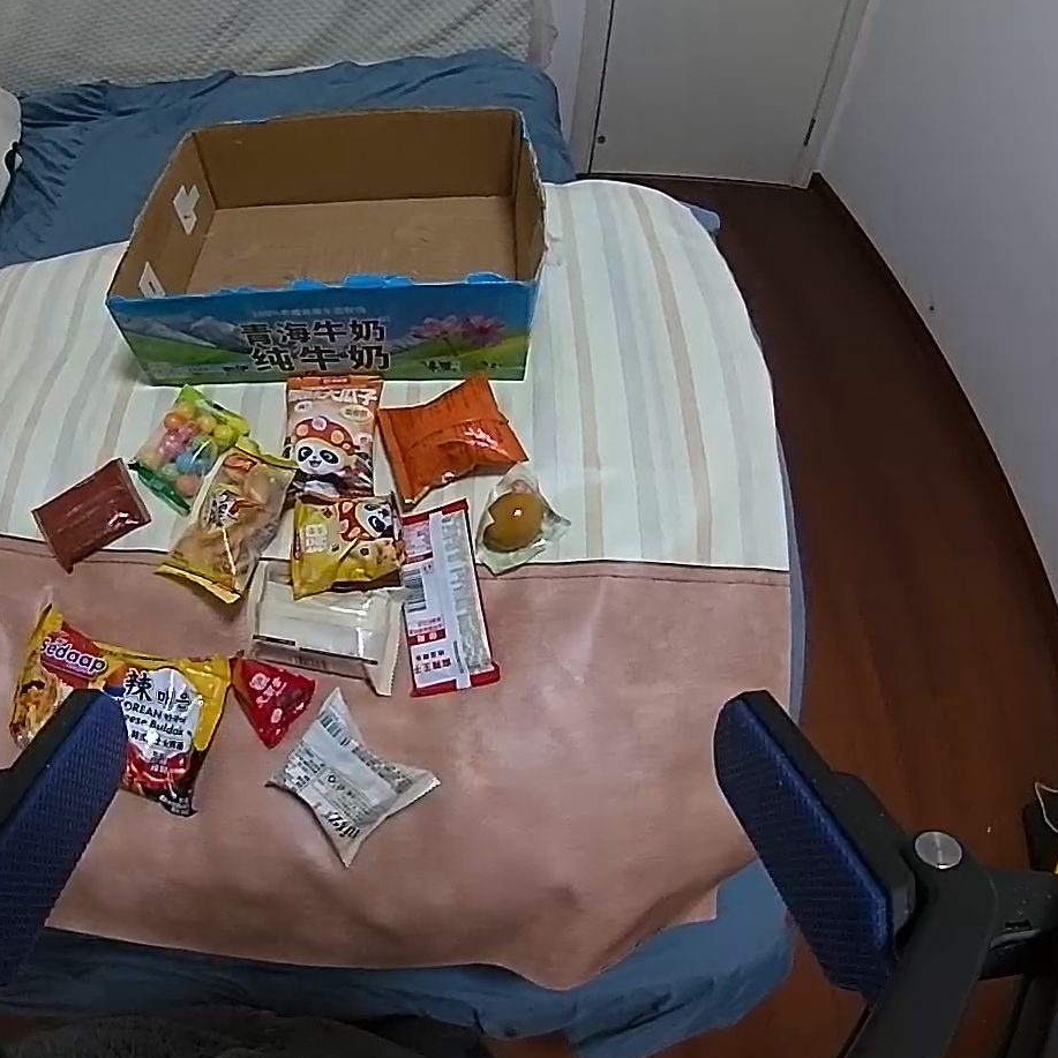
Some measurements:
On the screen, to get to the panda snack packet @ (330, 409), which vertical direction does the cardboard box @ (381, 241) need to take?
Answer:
down
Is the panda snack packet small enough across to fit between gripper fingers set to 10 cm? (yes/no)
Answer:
yes
